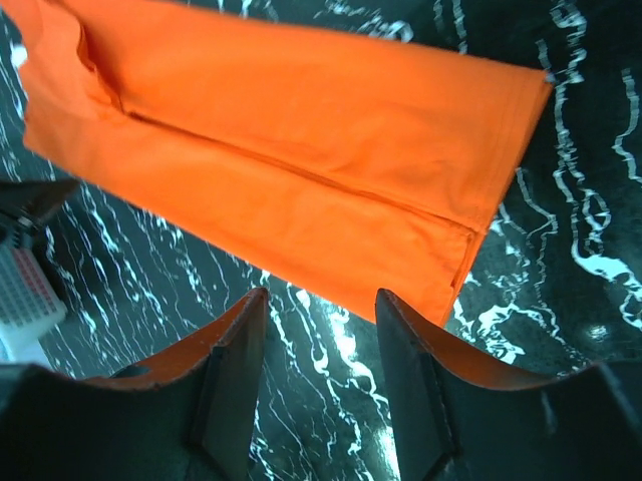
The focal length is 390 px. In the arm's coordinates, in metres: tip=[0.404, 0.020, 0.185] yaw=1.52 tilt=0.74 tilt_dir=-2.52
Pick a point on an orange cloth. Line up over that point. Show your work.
Orange cloth: pixel (344, 160)
Going straight down, the gripper lands at: (435, 210)
Gap right in the image ≈ -0.074 m
Gap up in the image ≈ 0.032 m
Image right, in the arm's axes = (cos(yaw), sin(yaw)) = (cos(1.52), sin(1.52)) = (0.051, 0.999)
Image up, in the arm's axes = (-sin(yaw), cos(yaw)) = (-0.999, 0.051)
Move = gap right · image right + gap up · image up = -0.074 · (0.051, 0.999) + 0.032 · (-0.999, 0.051) = (-0.036, -0.072) m
Goal = tip + move = (0.404, 0.020) + (-0.036, -0.072) = (0.368, -0.052) m
Distance to move = √((-0.036)² + (-0.072)²) = 0.080 m
Already lined up (within 0.02 m)? 0.080 ≥ 0.02, so no
